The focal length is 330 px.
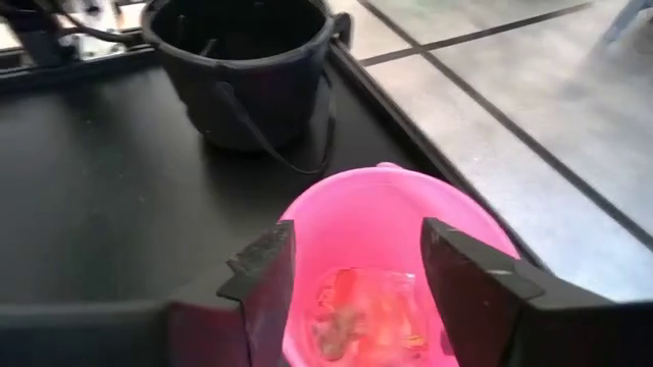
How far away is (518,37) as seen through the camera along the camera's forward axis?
7.431 ft

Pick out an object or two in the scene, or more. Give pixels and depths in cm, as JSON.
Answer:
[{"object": "pink bucket", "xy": [388, 234], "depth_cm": 26.3}]

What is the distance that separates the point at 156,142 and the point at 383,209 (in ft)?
0.92

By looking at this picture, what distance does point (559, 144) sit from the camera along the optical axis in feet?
5.40

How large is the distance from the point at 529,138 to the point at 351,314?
1.75m

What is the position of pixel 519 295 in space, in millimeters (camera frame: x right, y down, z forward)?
(36, 21, 61)

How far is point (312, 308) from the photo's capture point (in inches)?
10.58

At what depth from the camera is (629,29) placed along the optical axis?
2401 millimetres

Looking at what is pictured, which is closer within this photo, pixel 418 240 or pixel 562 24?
pixel 418 240

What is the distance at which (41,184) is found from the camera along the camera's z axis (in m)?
0.34

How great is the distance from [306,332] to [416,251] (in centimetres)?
10.7

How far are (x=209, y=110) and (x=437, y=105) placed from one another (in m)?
1.66

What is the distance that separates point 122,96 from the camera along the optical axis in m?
0.42

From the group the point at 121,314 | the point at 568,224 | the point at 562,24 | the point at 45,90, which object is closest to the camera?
the point at 121,314

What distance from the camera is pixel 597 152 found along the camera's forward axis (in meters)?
1.63

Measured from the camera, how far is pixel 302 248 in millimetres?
224

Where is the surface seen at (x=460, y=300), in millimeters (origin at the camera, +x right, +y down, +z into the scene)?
(33, 29, 81)

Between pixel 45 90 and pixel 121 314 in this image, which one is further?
pixel 45 90
